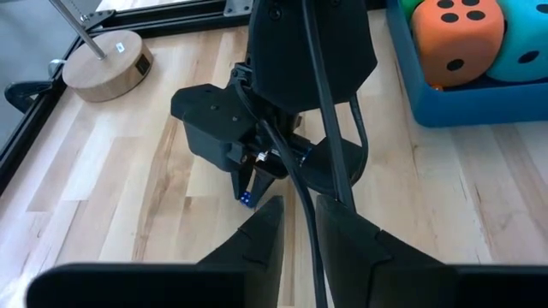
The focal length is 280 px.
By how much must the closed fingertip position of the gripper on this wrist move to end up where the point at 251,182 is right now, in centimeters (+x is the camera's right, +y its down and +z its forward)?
(-4.0, 1.2, 21.8)

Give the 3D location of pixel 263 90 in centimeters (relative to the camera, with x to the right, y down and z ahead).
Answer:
(-0.7, -3.4, 14.2)

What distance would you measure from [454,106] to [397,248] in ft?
0.91

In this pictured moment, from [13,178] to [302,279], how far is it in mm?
426

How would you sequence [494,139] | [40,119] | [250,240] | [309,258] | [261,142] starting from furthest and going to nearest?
[40,119] → [494,139] → [309,258] → [261,142] → [250,240]

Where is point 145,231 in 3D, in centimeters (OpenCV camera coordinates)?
(-15.0, 8.5, 31.5)

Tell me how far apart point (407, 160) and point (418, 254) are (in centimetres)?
27.1

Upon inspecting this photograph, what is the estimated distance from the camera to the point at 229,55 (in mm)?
453

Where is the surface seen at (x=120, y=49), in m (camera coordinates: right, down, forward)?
(-0.260, -0.179, 0.457)

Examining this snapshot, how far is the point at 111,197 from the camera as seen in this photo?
34.6 cm

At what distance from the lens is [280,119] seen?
22.1cm

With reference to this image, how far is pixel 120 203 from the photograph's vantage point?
339mm

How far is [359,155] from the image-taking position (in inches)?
9.38

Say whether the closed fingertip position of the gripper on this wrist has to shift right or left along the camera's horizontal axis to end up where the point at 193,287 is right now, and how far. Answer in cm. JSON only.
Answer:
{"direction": "left", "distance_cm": 2.1}

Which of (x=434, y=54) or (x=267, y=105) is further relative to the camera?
(x=434, y=54)

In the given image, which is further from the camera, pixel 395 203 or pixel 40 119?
pixel 40 119

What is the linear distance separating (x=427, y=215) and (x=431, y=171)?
0.165ft

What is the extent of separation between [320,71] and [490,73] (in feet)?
1.01

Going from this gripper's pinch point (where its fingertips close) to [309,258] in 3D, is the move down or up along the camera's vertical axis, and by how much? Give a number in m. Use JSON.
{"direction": "down", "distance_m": 0.081}

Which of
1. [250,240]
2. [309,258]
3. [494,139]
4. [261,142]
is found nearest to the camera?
[250,240]

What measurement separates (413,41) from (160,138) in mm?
349

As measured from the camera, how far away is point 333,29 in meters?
0.13

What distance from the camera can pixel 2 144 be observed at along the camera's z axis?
415mm

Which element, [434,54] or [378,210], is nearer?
[378,210]

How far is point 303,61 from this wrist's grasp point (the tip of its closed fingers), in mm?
71

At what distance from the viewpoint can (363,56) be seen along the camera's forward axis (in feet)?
0.45

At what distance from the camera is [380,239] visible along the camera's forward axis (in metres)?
0.07
